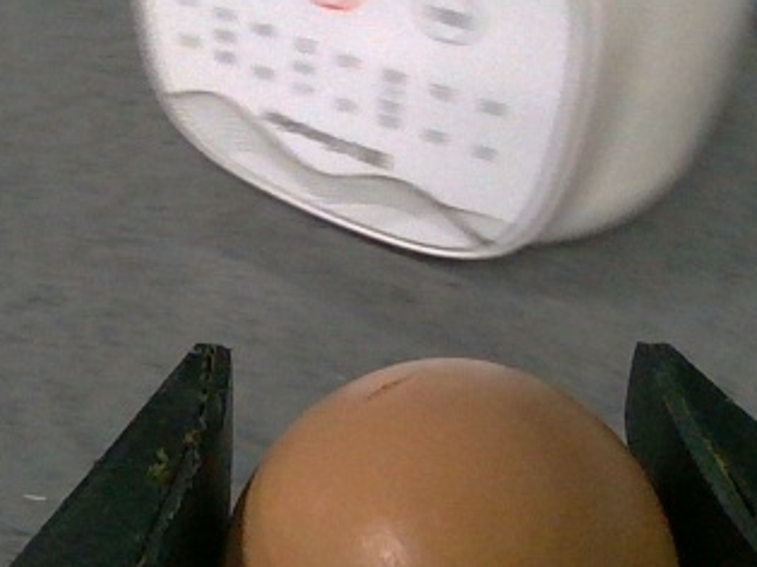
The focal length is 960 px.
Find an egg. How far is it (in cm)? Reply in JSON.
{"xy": [450, 558], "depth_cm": 7.0}
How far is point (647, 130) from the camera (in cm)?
28.3
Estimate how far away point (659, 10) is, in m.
0.25
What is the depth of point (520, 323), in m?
0.32
